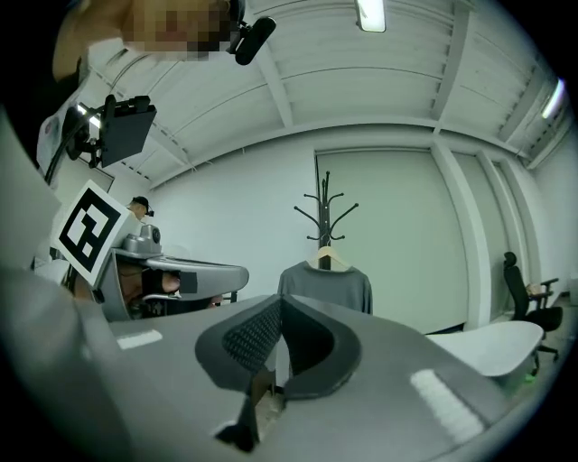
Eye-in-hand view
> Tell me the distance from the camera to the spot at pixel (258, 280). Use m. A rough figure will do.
1.3 m
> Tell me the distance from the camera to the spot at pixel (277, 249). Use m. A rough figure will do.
1.3 m
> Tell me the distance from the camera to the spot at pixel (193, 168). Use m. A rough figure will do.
2.1 m
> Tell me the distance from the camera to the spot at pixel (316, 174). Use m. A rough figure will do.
1.5 m
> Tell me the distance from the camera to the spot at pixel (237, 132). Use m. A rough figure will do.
1.7 m
